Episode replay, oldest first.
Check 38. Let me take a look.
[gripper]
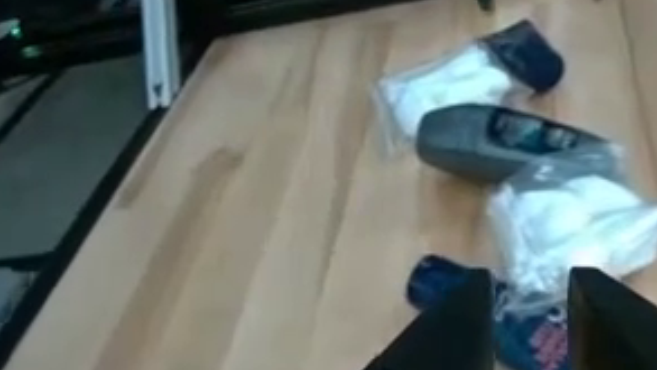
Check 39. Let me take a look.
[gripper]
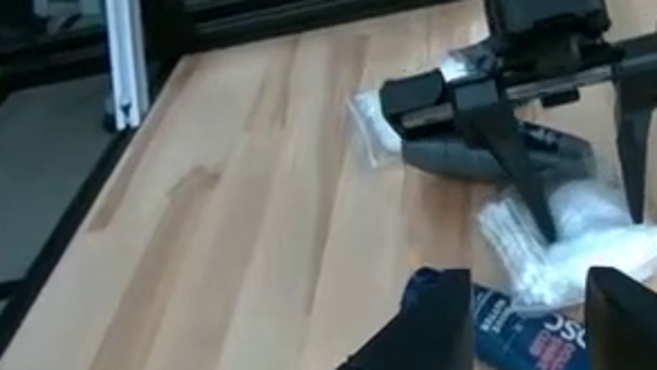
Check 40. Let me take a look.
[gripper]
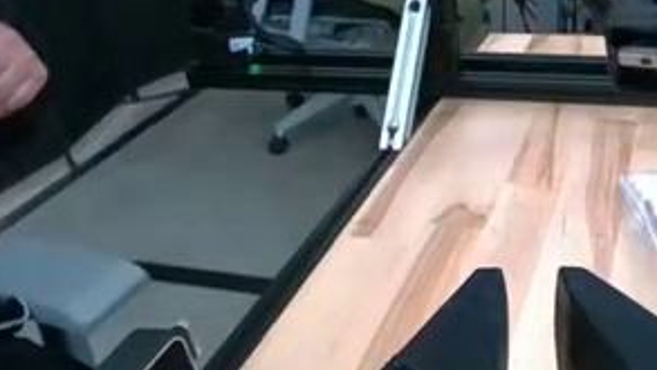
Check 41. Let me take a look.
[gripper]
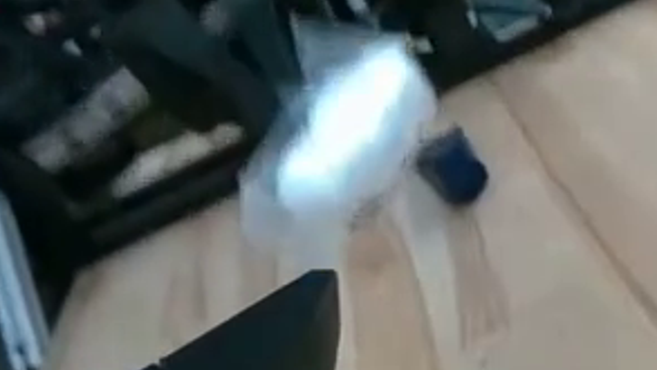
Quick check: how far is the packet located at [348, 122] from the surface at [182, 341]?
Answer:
31.2 cm
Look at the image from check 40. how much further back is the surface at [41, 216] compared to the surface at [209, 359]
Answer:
198.2 cm
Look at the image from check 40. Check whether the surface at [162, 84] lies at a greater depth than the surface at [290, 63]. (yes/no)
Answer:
Yes
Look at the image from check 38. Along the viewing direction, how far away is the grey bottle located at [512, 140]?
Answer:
39.4 cm
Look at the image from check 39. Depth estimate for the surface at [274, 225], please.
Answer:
46.8 cm
